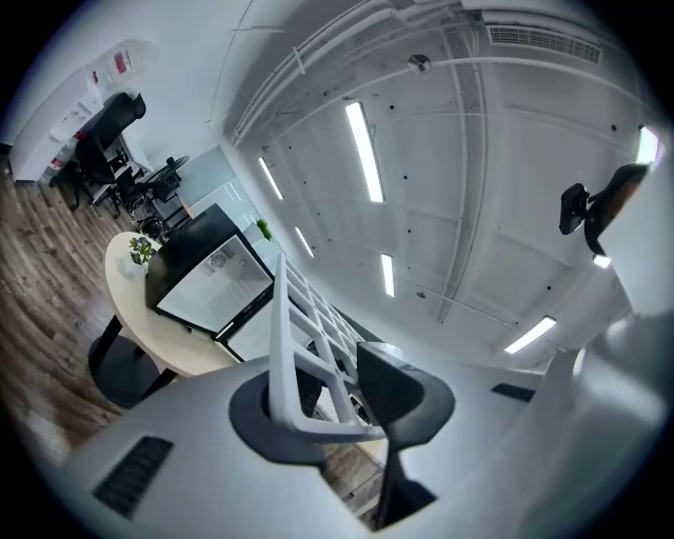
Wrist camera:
Need the farther of point (x=235, y=187) and point (x=352, y=196) from the camera. point (x=235, y=187)
Guess how far point (x=402, y=312) is from the lens. (in m) A rough figure will do. roughly 4.1 m
depth from camera for point (x=304, y=201)
(in m) A rough figure will do. roughly 4.6 m
Report the depth value at point (x=333, y=161). (in m) A rough figure will do. roughly 3.0 m
Need depth of point (x=396, y=222) from the camera. (in m) A rough figure will do. roughly 3.0 m
How far off is point (x=276, y=142) from whoever took this picture? (in m) A rough figure will do. roughly 3.4 m
What's the spatial distance between point (x=402, y=312) and point (x=276, y=142)? (in m) A rough figure will do. roughly 5.7 m
